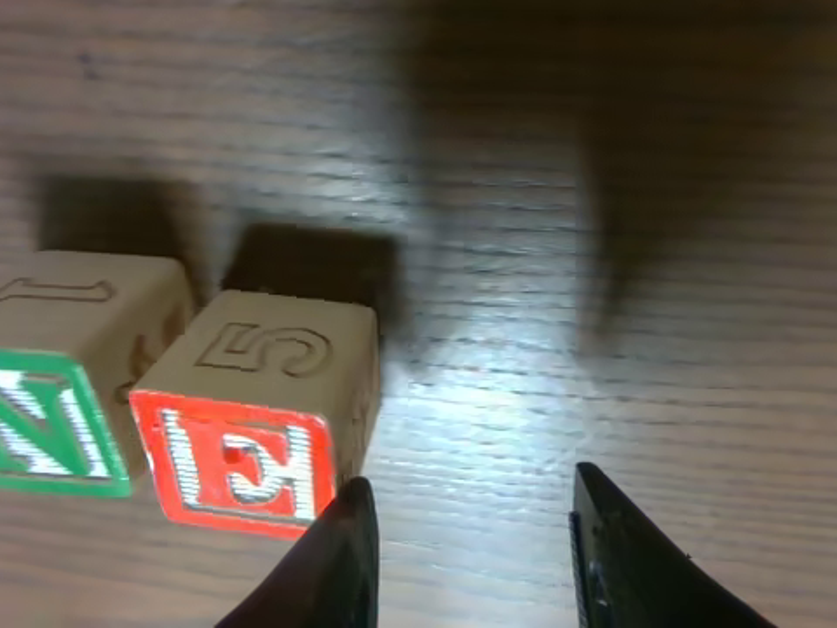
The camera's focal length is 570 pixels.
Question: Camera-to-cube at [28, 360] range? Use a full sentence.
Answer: From the lens, the cube at [28, 360] is about 8.0 centimeters away.

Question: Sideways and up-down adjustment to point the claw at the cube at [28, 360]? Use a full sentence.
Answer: To center the cube at [28, 360] on the tool axis, the gripper moves 6.1 centimeters to the left and 3.1 centimeters up.

